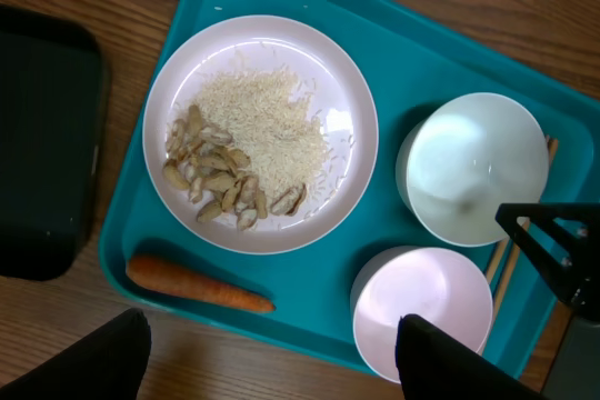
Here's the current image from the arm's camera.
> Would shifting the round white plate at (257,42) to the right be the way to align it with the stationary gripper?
Yes
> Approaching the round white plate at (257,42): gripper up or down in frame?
Up
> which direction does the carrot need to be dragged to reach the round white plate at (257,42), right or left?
Right
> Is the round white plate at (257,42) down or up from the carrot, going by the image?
Up
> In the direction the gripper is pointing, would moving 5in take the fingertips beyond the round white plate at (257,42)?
No
